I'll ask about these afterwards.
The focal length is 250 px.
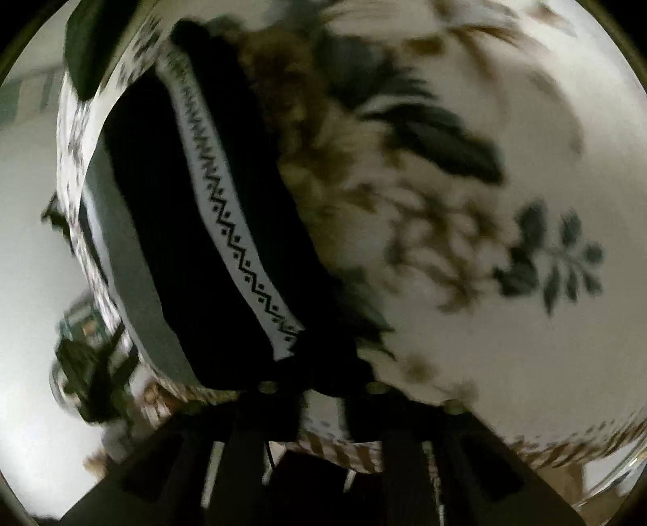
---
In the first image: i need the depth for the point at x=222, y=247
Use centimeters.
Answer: 8.7cm
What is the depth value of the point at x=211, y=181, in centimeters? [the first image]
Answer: 7.8cm
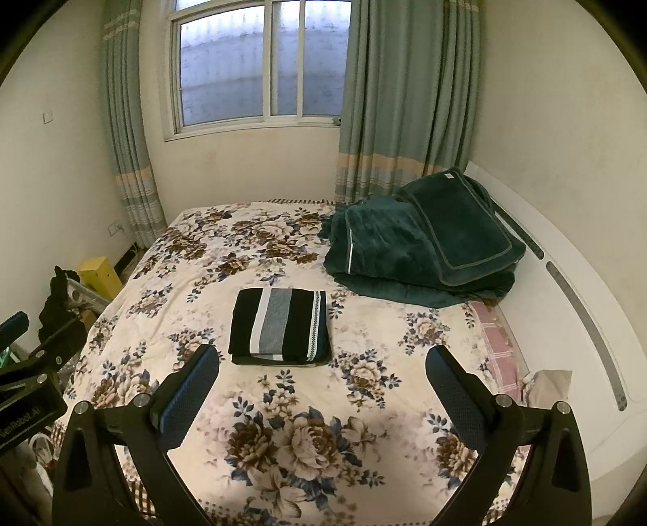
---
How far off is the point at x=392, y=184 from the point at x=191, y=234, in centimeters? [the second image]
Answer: 130.6cm
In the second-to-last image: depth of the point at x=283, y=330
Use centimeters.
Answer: 10.2cm
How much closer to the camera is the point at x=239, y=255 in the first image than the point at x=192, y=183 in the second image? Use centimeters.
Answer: 154.5cm
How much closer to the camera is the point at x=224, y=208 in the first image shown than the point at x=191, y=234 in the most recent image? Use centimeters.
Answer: 114.9cm
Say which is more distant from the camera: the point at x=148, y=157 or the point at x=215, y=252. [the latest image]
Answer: The point at x=148, y=157
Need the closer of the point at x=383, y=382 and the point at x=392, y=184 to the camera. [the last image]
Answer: The point at x=383, y=382
